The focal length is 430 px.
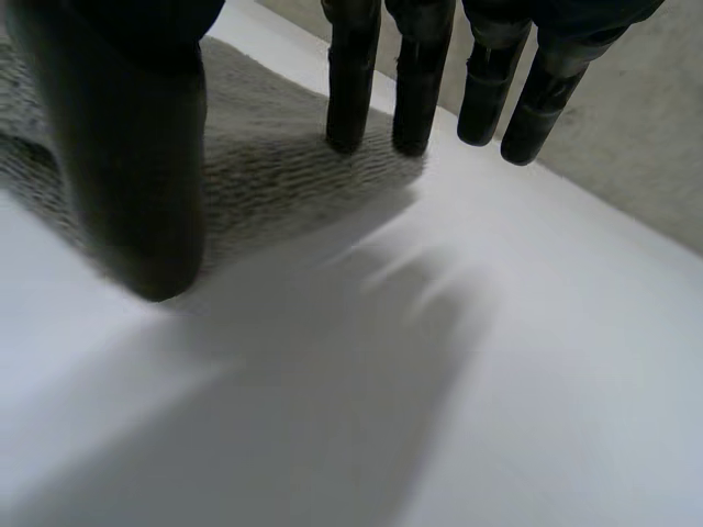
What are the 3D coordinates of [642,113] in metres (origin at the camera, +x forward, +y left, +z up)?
(0.534, -0.367, 0.182)

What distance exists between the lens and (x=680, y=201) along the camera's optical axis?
0.537 metres

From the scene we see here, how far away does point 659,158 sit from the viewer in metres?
0.536

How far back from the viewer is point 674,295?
44.4 cm

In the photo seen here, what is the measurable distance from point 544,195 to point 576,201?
57mm

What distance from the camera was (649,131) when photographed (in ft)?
1.753

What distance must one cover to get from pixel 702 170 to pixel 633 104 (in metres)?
0.113

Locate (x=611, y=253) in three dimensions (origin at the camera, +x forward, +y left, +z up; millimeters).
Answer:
(466, -286, 7)

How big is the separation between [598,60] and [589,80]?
0.079 ft

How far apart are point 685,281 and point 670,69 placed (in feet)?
0.827

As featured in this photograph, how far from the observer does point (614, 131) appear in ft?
1.818

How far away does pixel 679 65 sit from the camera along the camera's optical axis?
1.649 ft

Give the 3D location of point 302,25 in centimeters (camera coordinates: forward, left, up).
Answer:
(75.4, 7.9, 41.1)

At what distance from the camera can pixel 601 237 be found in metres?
0.486

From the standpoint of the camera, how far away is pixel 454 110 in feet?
2.143

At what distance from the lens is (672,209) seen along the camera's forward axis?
0.543 m
